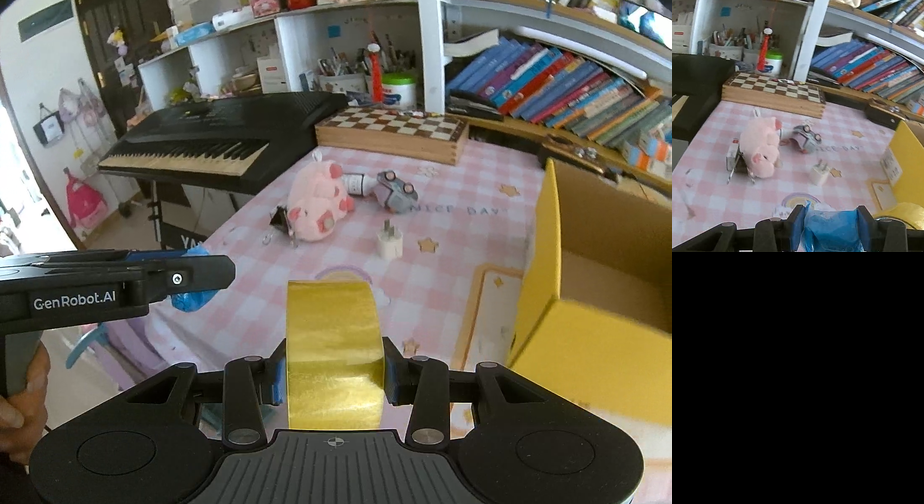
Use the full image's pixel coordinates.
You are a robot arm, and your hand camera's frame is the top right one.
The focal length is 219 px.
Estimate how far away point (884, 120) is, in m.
0.69
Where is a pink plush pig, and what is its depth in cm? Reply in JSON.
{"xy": [760, 146], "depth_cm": 33.6}
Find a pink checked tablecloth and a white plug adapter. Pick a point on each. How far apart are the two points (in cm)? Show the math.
Pink checked tablecloth: at (767, 195), depth ≈ 33.2 cm
White plug adapter: at (819, 171), depth ≈ 37.3 cm
Gap across the image ≈ 8.8 cm
Depth gap = 37.3 - 33.2 = 4.1 cm
Straight-line distance = √(gap across the image² + depth gap²) = √(8.8² + 4.1²) = 9.7 cm
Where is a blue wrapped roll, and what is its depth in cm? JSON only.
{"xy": [833, 235], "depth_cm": 11.4}
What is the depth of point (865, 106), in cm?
70.1
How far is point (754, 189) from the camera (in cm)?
33.2
